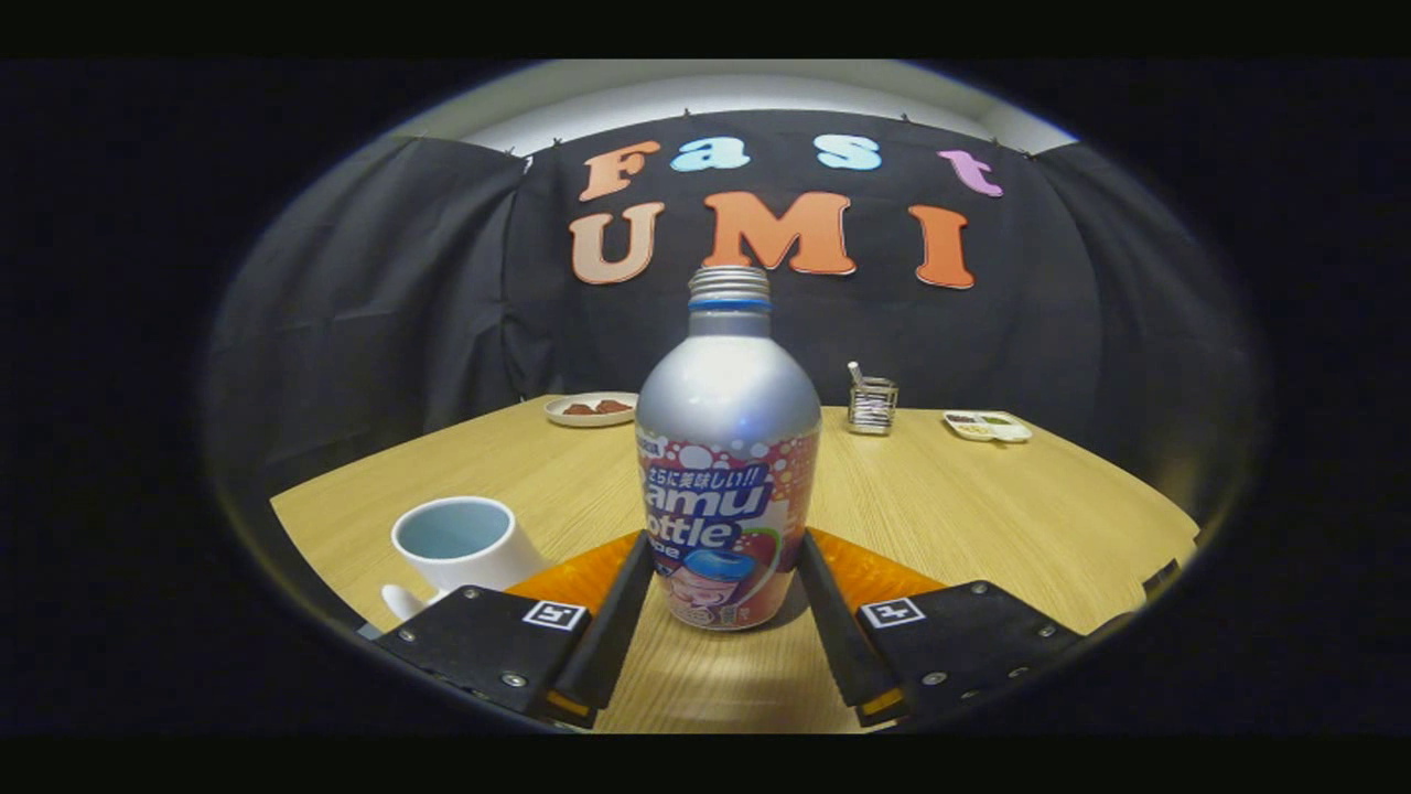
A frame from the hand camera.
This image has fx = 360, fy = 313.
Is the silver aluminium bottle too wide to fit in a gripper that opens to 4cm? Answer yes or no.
Yes.

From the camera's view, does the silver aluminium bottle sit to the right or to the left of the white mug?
right

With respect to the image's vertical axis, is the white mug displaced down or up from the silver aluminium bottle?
down

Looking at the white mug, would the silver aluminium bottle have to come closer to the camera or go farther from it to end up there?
farther

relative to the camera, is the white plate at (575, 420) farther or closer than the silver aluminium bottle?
farther

